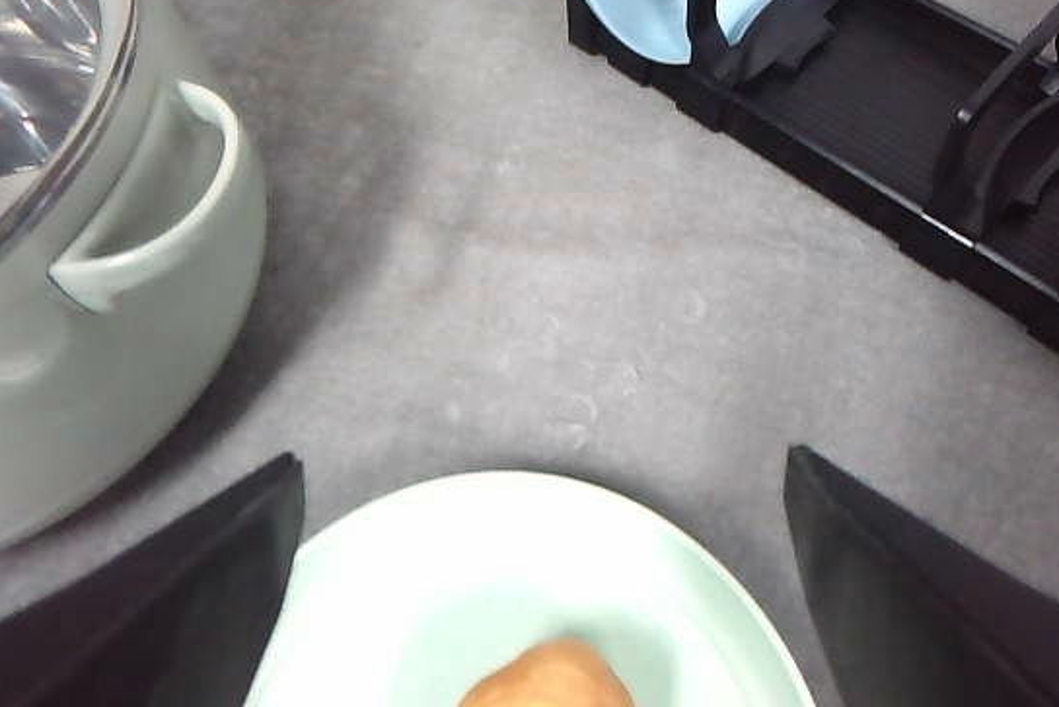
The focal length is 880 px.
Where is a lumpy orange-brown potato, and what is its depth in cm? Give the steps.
Pixel: (559, 690)
Edge pixels: (474, 688), (625, 688)
Span in pixels = 625 - 474 = 151 px
True span ≈ 4.3 cm
Depth = focal length × true span / span in pixels = 880 × 4.3 / 151 = 25.1 cm
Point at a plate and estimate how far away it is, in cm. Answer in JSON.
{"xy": [431, 587], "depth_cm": 30.4}
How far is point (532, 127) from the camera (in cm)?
41.4
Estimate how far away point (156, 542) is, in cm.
9.7
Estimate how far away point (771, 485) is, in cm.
32.1
